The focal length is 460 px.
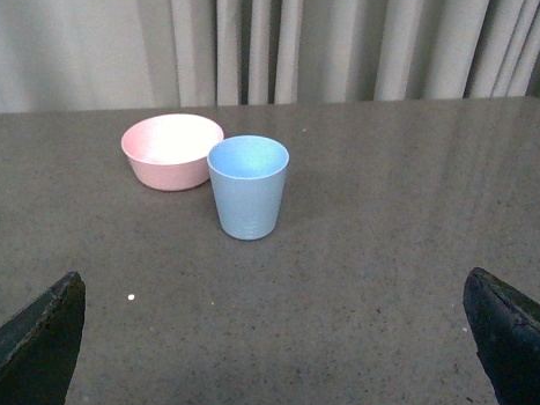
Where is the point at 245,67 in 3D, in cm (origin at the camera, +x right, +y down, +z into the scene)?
(-3.7, -20.4, 68.9)

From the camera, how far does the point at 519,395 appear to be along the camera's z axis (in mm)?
89

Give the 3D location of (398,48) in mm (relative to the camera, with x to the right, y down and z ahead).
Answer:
(189, -229, 685)

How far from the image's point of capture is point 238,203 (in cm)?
42.4

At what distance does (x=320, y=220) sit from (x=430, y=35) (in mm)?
392

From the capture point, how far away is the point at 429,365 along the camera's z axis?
35.5cm

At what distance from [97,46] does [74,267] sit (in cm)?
36.5

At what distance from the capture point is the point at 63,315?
8.5 centimetres

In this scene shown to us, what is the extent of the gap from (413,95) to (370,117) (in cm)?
11.7

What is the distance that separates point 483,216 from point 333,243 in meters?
0.171

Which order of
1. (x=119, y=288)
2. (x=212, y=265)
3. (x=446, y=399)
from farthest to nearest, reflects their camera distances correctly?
(x=212, y=265), (x=119, y=288), (x=446, y=399)

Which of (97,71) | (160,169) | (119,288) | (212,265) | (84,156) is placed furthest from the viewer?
(97,71)

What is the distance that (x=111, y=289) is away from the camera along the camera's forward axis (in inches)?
15.69

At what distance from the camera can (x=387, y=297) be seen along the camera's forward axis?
40.6cm

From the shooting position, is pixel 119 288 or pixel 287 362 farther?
pixel 119 288

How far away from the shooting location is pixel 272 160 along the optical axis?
17.82 inches

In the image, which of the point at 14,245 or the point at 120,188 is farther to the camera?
the point at 120,188

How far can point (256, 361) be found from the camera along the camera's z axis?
35.0 cm

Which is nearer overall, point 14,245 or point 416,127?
point 14,245

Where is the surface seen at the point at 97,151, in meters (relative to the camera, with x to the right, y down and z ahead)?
(-0.226, -0.067, 0.585)

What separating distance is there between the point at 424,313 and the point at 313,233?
0.128 meters

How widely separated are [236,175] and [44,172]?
0.253 meters

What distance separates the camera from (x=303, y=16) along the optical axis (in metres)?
0.641
